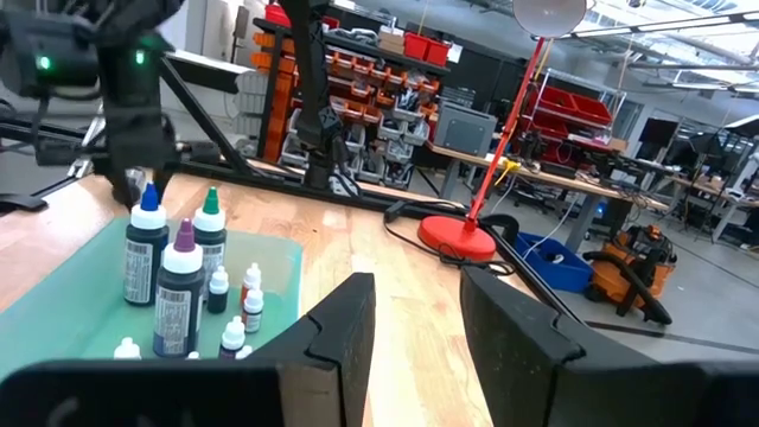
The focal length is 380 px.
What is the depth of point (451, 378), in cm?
38.1
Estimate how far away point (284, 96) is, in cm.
244.7
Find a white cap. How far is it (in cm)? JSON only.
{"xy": [233, 337], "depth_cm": 31.2}
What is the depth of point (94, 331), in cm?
32.2
